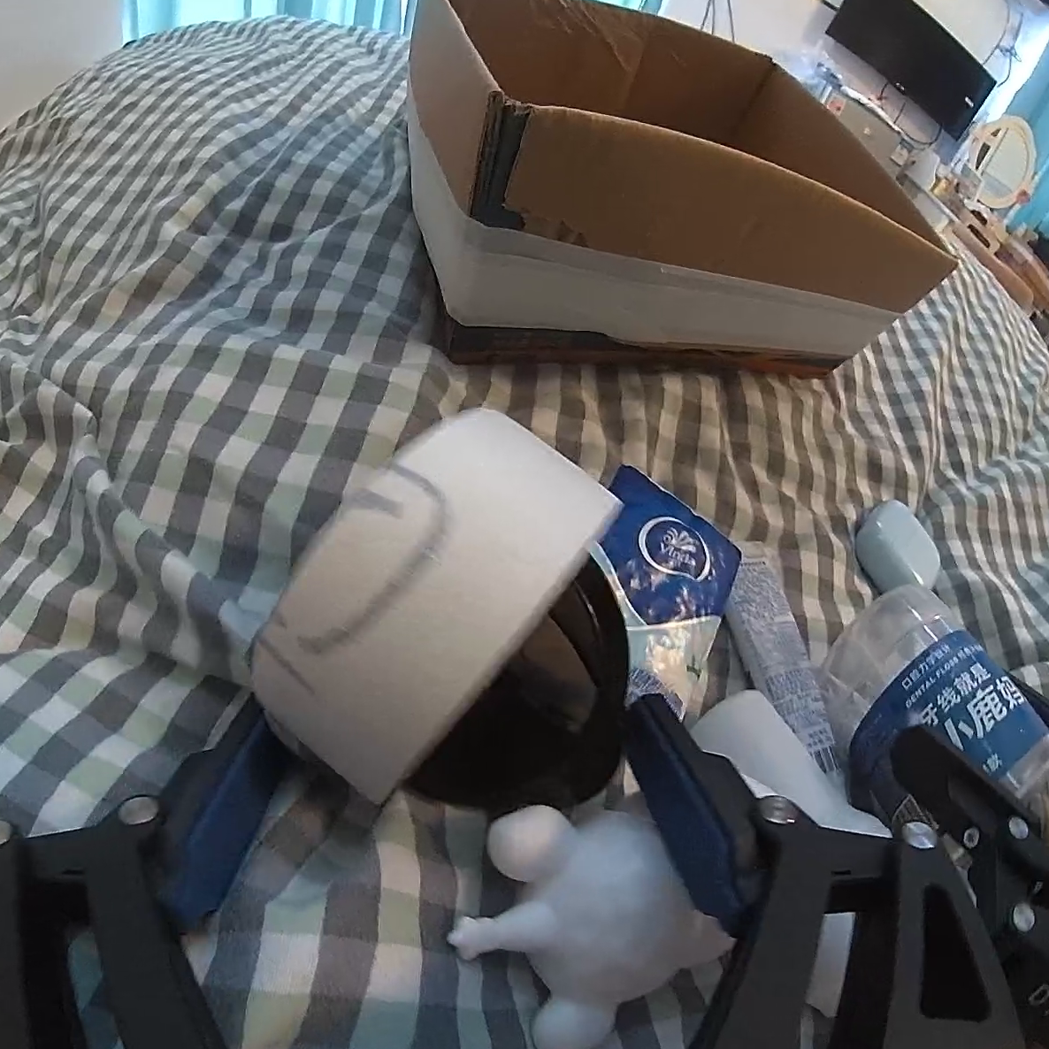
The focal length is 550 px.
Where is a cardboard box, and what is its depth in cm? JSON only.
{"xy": [626, 187], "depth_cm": 11.4}
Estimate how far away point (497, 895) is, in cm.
9.1
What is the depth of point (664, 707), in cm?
10.2
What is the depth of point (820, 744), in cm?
13.8
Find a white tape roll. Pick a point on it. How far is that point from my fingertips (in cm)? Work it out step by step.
Where the fingertips would meet: pixel (454, 702), depth ≈ 13.1 cm
White tape roll: pixel (440, 565), depth ≈ 7.2 cm
Forward = object depth − fingertip depth = 7.2 − 13.1 = -5.9 cm
Right of the fingertips ≈ -0.2 cm
Down from the fingertips ≈ -3.4 cm
Straight-line distance = √(forward² + right² + down²) = √((-5.9)² + (-0.2)² + (-3.4)²) = 6.8 cm
